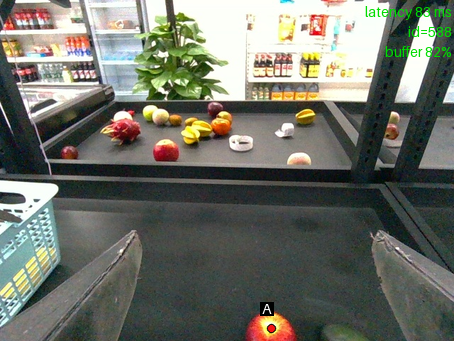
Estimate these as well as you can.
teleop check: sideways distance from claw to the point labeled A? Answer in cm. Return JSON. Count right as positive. {"right_cm": 6.0}
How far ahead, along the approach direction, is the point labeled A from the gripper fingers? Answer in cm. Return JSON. {"answer_cm": 18.3}
